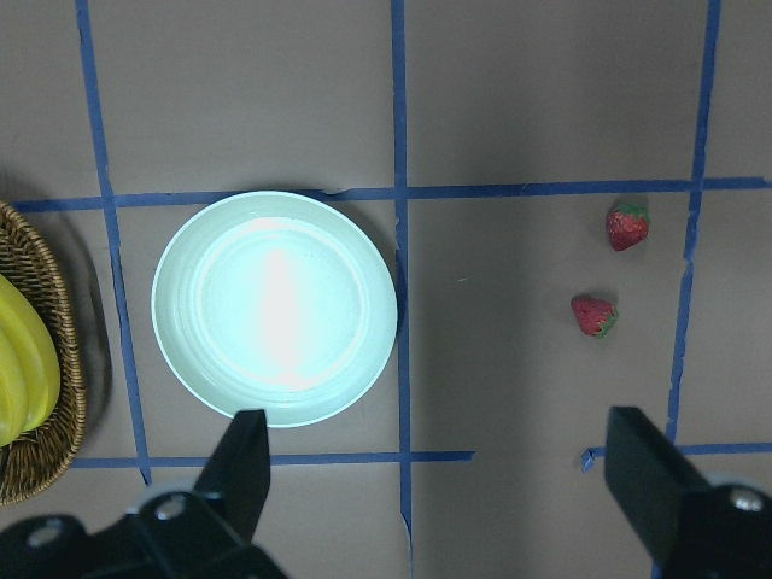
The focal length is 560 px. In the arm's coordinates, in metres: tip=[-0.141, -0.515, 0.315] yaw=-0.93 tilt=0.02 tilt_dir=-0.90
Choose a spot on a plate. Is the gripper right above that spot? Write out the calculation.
Plate: at (274, 302)
Where the gripper would land: (411, 257)
Error right in the image ≈ -0.115 m
Error up in the image ≈ -0.035 m
Image right, in the arm's axes = (cos(yaw), sin(yaw)) = (cos(-0.93), sin(-0.93)) = (0.598, -0.802)
Image up, in the arm's axes = (-sin(yaw), cos(yaw)) = (0.802, 0.598)
Move = error right × image right + error up × image up = -0.115 × (0.598, -0.802) + (-0.035) × (0.802, 0.598) = (-0.097, 0.071) m
Target = tip + move = (-0.141, -0.515) + (-0.097, 0.071) = (-0.238, -0.444) m
Distance to move = √((-0.097)² + 0.071²) = 0.120 m
Lined up (within 0.02 m)? 0.120 ≥ 0.02, so no
